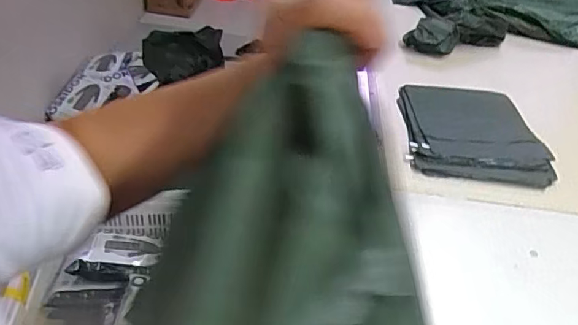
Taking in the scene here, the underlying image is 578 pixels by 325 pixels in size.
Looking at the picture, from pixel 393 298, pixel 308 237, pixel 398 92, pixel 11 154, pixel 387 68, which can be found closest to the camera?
pixel 308 237

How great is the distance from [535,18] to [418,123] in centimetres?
81.0

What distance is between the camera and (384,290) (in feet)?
0.638

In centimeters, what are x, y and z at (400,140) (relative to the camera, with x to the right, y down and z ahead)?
(23.2, -4.5, 99.8)

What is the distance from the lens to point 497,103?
3.861 ft

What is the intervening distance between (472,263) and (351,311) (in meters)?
0.667

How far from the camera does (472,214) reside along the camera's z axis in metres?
0.884

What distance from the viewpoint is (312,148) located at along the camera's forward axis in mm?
182

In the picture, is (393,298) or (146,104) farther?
(146,104)

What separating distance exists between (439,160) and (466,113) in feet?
0.704

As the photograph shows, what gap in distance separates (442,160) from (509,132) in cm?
19.2

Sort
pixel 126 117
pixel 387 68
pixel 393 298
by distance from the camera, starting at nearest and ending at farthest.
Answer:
pixel 393 298 < pixel 126 117 < pixel 387 68

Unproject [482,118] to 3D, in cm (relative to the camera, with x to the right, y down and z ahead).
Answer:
(44.5, -10.2, 111.0)

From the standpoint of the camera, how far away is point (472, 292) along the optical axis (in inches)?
29.17

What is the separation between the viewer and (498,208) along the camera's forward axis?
0.908 meters

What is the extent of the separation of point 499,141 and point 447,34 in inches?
18.87

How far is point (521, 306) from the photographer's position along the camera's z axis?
0.735 meters

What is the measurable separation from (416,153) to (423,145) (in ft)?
0.079

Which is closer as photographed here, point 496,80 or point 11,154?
point 11,154

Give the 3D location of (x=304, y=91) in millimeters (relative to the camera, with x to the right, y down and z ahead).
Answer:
(6, -30, 202)

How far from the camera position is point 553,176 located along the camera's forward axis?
0.991 meters

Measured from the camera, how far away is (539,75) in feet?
4.633

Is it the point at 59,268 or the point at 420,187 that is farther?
the point at 59,268
